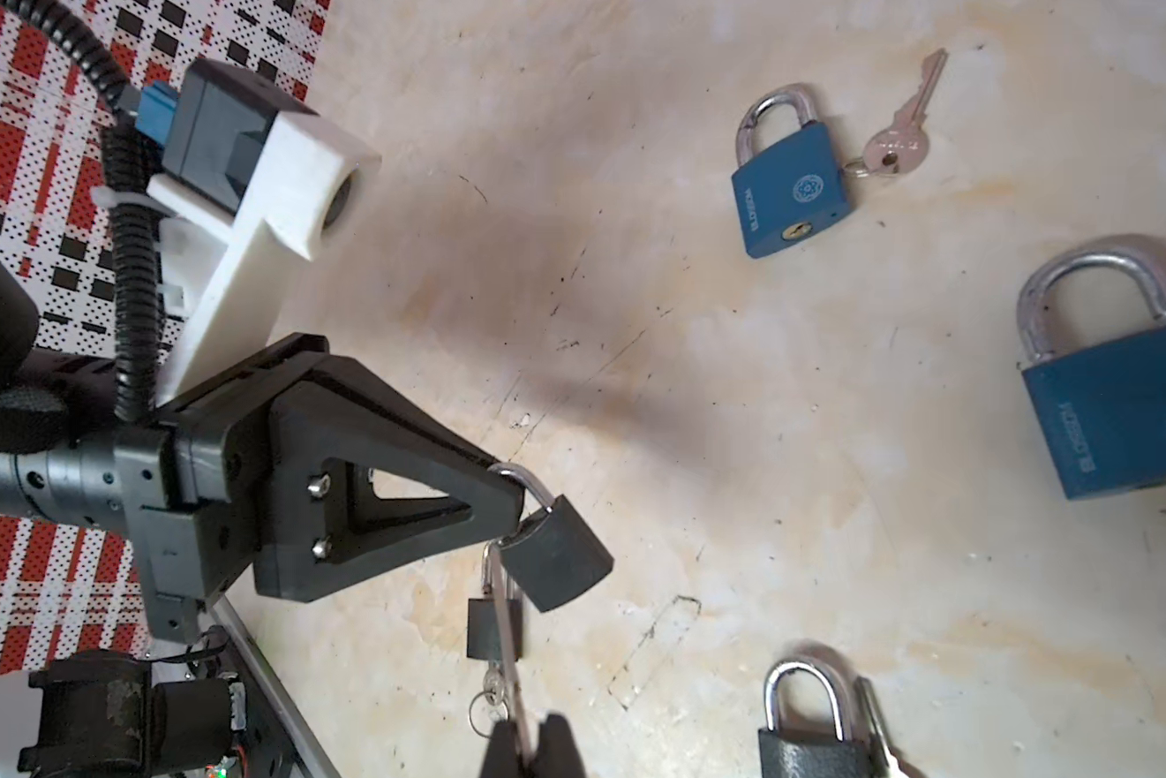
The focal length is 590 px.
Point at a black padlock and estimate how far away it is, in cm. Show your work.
Pixel: (816, 769)
Endpoints: (761, 761), (869, 752)
Span in pixels = sqrt((869 - 761)^2 + (761 - 752)^2) = 108 px
True span ≈ 3.2 cm
Depth = focal length * true span / span in pixels = 590 * 3.2 / 108 = 17.5 cm
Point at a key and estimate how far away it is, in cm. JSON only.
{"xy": [898, 147], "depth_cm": 20.9}
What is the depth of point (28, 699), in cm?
38.4
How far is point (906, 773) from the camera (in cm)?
17.7
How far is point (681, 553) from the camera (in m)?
0.24
